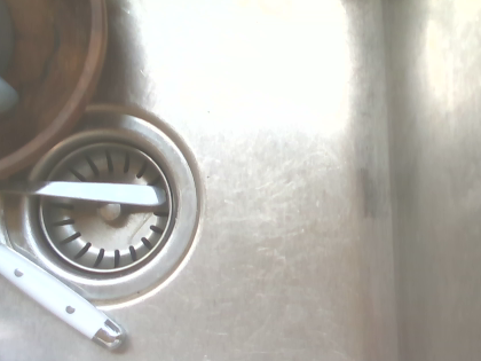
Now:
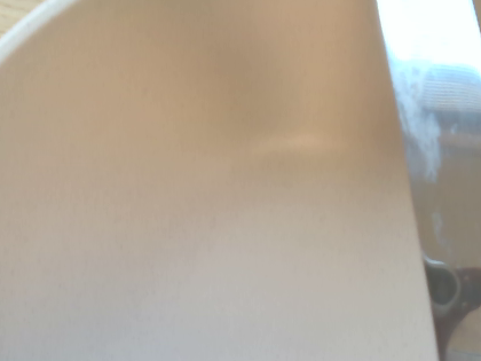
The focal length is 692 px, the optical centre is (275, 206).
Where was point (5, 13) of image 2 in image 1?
out of view
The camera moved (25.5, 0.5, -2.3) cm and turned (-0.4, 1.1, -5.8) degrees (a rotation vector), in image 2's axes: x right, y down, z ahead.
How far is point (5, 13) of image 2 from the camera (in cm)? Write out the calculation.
Same point in image 1: out of view, so can't triangulate
Depth ≈ 23.1 cm
